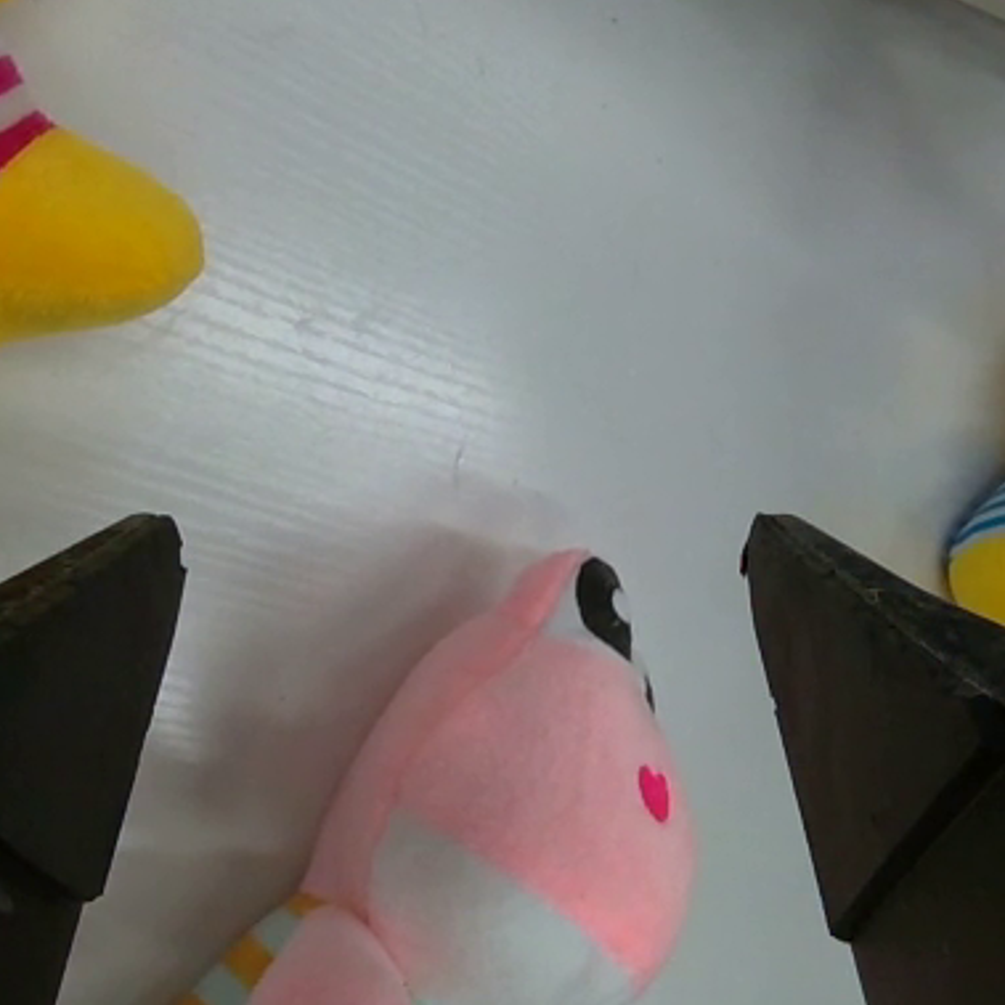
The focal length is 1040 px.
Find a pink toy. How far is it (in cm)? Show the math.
Pixel: (536, 831)
Opposite edges: (343, 778), (640, 992)
Apparent span = sqrt((640 - 343)**2 + (992 - 778)**2) = 366 px
Physical span ~ 8.5 cm
Distance from the camera = focal length * physical span / apparent span = 1040 * 8.5 / 366 = 24.2 cm
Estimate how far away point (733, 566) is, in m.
0.376
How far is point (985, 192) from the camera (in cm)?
45.3
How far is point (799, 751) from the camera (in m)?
0.128
